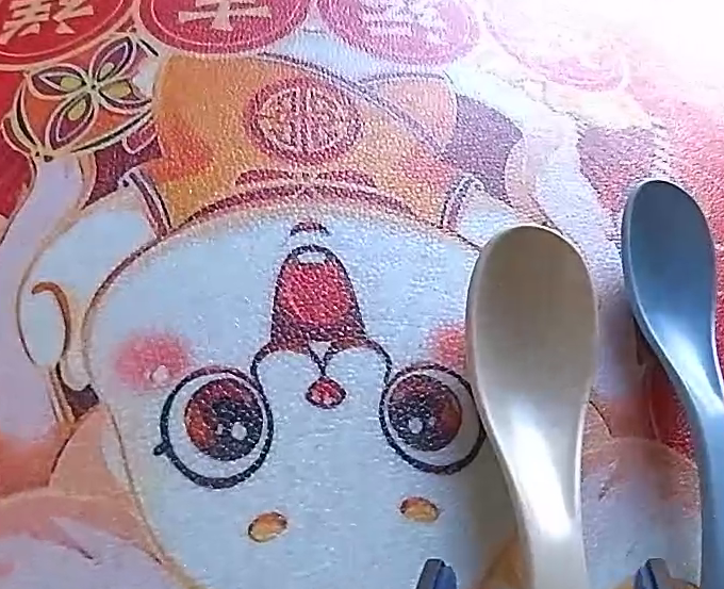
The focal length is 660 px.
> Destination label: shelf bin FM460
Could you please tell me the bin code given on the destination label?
FM460
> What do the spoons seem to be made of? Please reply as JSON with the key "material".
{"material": "plastic"}
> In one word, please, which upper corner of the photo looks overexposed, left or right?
Right
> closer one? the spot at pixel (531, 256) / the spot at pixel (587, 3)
spot at pixel (531, 256)
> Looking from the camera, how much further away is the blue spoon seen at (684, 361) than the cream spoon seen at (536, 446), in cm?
2.2
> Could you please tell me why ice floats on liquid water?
Ice floats because it is less dense than liquid water.
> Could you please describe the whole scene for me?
Two spoons, one cream and one blue, lie on a textured surface printed with a colourful cartoon animal. The animal appears upside down, with large eyes, rosy cheeks and an open mouth, and there are red medallions with characters along the top. Two dark tips, probably the gripper's, poke in at the bottom edge.
